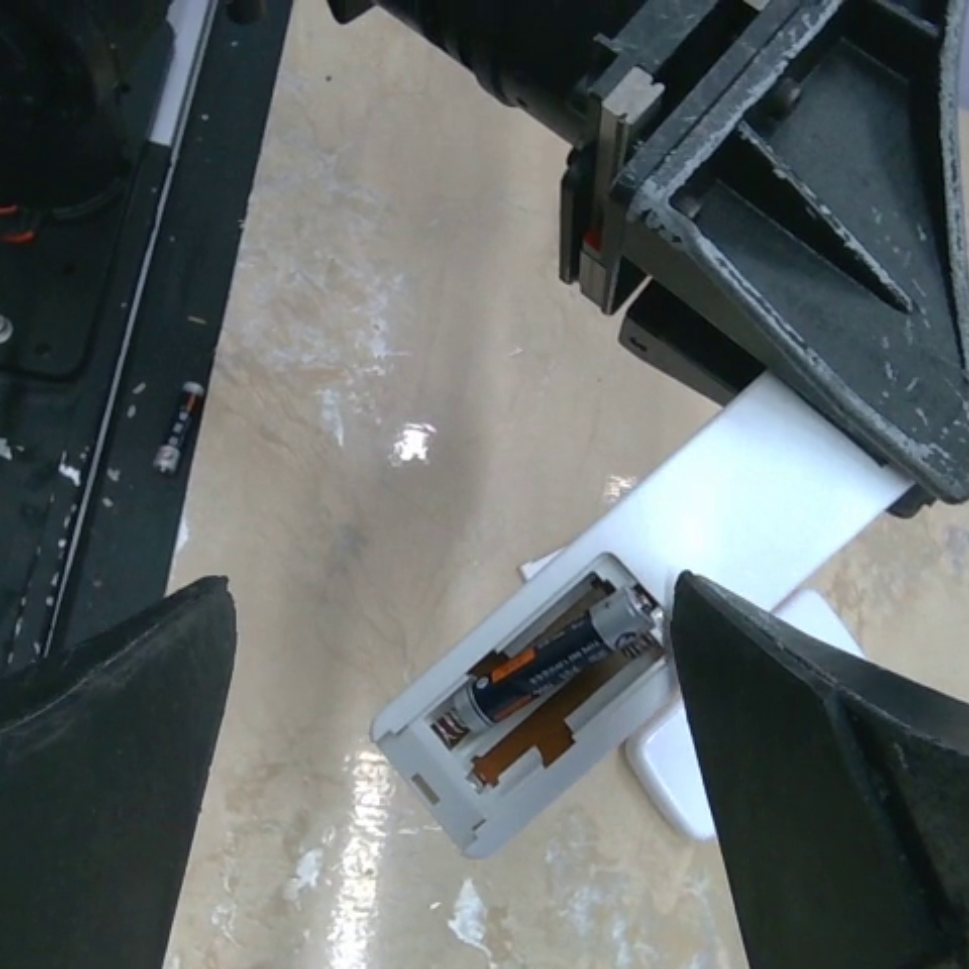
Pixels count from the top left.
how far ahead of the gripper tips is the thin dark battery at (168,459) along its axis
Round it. About 15 cm.
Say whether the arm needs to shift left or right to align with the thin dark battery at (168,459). Left.
